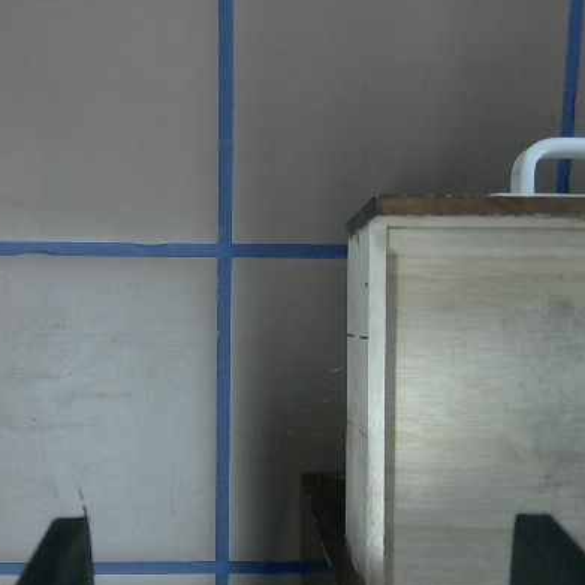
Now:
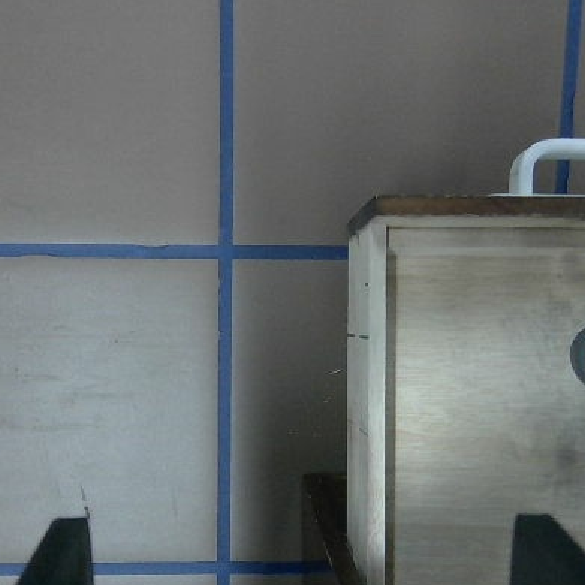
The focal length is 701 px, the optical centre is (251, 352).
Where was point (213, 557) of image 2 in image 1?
[211, 557]
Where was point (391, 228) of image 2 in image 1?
[391, 227]
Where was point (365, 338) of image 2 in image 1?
[365, 339]
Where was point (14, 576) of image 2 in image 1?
[13, 576]
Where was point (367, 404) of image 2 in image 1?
[366, 405]
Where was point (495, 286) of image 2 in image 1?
[496, 286]
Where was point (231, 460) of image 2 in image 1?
[229, 459]
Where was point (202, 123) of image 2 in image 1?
[201, 120]
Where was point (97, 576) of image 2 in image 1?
[97, 576]
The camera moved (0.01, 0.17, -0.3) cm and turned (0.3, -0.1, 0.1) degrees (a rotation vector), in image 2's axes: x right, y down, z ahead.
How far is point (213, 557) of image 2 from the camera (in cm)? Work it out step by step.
Same point in image 1: (211, 557)
Lens distortion: small
With the camera's turn undone = (211, 557) rotated by (-0.3, 0.1, -0.1) degrees = (213, 561)
Disparity in y = 561 - 557 = 4 px, too small to triangulate
Estimated depth ≈ 52.7 cm
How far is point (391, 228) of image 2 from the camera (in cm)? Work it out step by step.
Same point in image 1: (391, 227)
Lens distortion: small
With the camera's turn undone = (391, 227) rotated by (-0.3, 0.1, -0.1) degrees = (392, 230)
Disparity in y = 230 - 228 = 2 px, too small to triangulate
Estimated depth ≈ 33.9 cm
